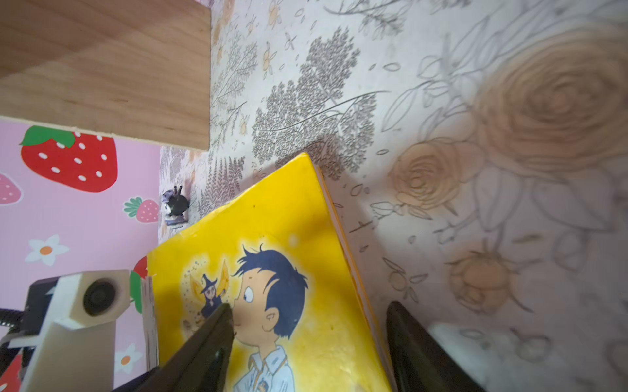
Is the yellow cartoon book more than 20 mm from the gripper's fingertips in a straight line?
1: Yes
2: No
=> 1
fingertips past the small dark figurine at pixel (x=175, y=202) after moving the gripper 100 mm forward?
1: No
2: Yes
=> 1
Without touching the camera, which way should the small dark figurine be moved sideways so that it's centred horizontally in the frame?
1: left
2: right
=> 2
